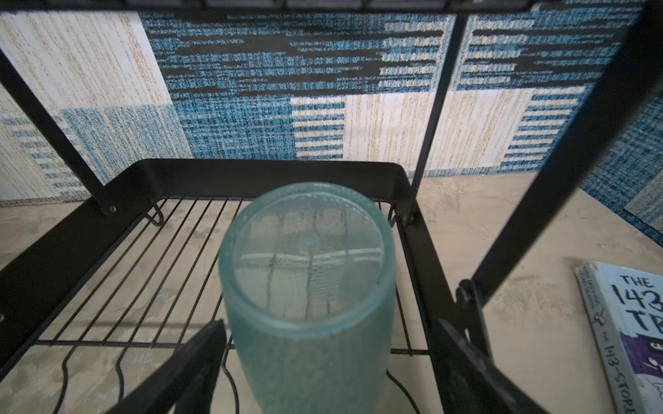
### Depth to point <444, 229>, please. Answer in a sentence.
In camera coordinates, point <444, 229> has a depth of 0.271 metres.

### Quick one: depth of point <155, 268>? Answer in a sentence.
The camera's distance to point <155, 268> comes out to 0.231 metres.

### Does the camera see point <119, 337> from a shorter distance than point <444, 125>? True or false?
True

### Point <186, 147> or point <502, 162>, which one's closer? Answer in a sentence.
For point <502, 162> versus point <186, 147>, closer to the camera is point <186, 147>.

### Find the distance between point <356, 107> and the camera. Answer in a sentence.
The camera's distance to point <356, 107> comes out to 0.306 metres.

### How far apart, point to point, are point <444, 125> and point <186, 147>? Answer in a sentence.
As the crow flies, point <444, 125> to point <186, 147> is 0.360 metres.

